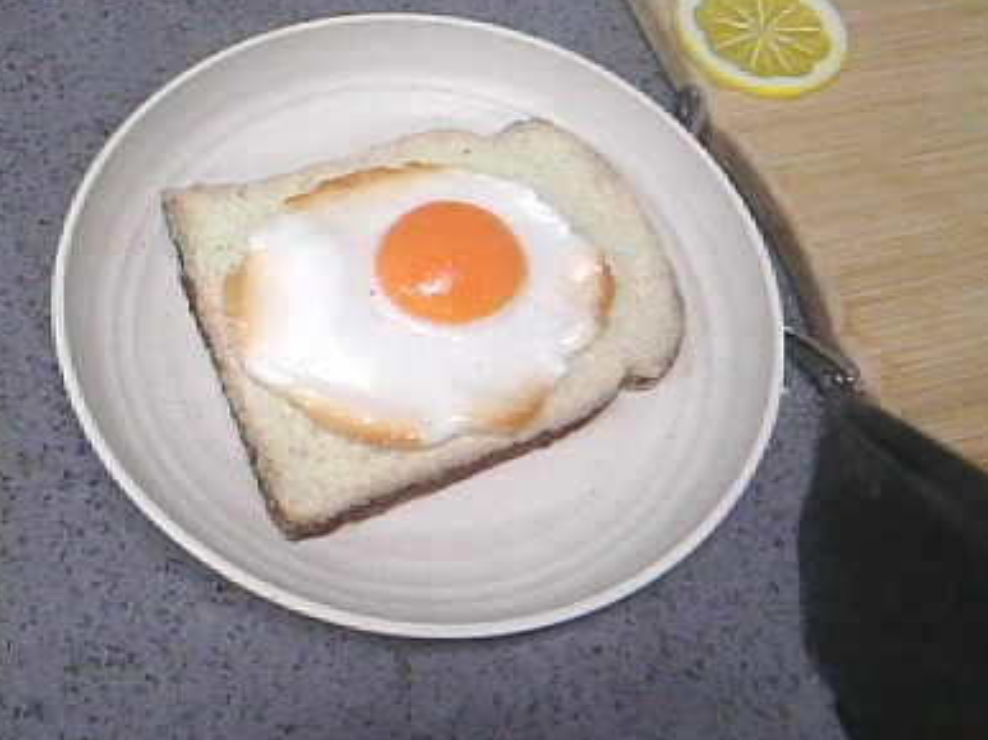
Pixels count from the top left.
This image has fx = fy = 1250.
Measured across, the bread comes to 13cm.
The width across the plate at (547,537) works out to 19cm.
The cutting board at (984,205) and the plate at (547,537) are 18cm apart.
